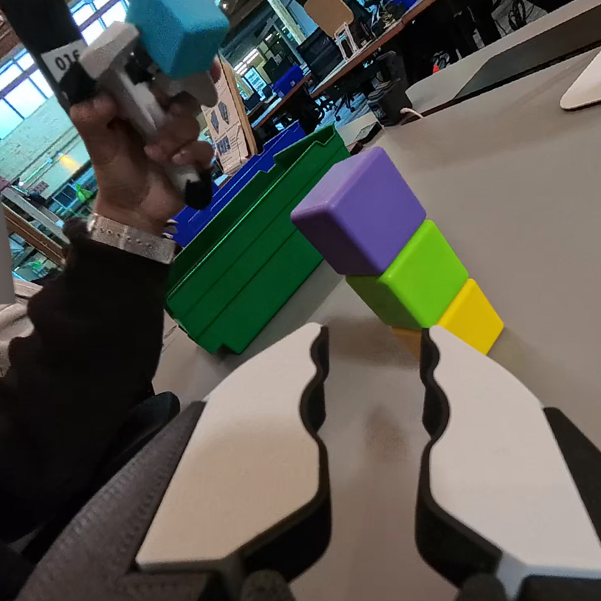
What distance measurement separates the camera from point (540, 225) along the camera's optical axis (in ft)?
0.918

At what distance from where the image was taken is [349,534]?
21.3 cm

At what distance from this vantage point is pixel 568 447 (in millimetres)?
73

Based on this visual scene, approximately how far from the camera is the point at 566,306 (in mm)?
213

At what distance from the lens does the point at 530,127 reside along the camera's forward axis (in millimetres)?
399

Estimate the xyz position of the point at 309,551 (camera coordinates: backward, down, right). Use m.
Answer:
(-0.071, 0.044, 0.002)

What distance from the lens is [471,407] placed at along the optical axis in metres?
0.087

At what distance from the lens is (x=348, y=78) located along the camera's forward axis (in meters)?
3.081

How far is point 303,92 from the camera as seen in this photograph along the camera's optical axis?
15.043 feet

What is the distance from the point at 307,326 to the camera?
0.416 ft

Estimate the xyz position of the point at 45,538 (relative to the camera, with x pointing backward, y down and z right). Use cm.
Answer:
(-40.2, 21.6, -22.1)

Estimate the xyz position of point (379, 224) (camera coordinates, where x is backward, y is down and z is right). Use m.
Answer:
(-0.192, -0.032, 0.037)
